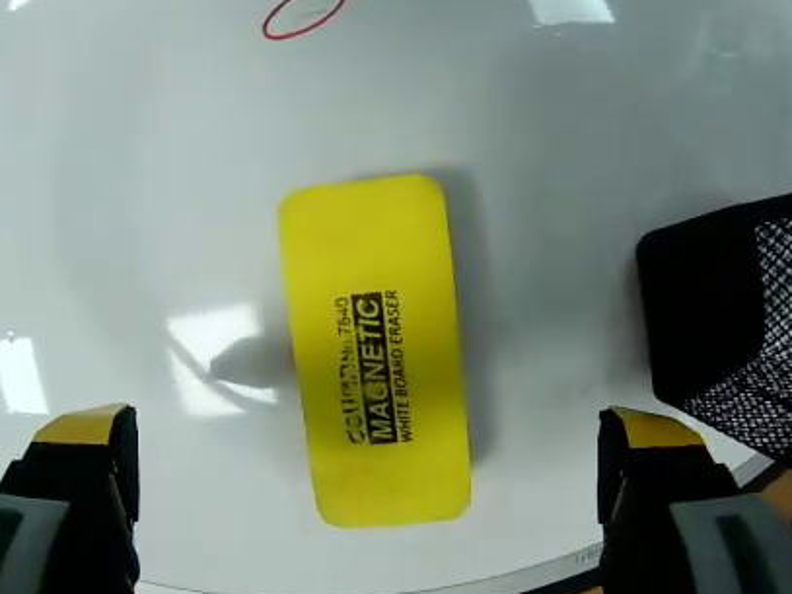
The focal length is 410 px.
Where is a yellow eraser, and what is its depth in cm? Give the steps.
Location: (364, 246)
Edge pixels: (297, 361), (459, 344)
Size in pixels = √((459 − 297)² + (361 − 344)²) = 163 px
Physical size ≈ 4.7 cm
Distance from the camera = focal length × physical size ÷ size in pixels = 410 × 4.7 ÷ 163 = 11.8 cm
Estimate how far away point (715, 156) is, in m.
0.135
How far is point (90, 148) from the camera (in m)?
0.154
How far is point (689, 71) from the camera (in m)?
0.139
